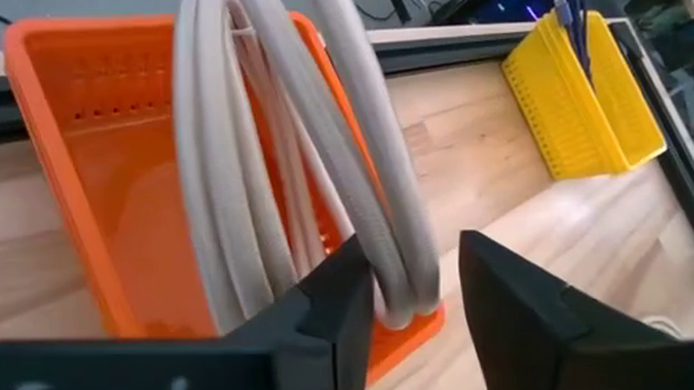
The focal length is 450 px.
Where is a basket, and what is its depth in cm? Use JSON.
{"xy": [592, 122], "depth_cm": 37.5}
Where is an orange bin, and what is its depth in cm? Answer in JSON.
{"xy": [86, 65], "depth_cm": 15.5}
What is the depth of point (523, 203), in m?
0.382
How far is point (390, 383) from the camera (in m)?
0.247
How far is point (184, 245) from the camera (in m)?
0.200
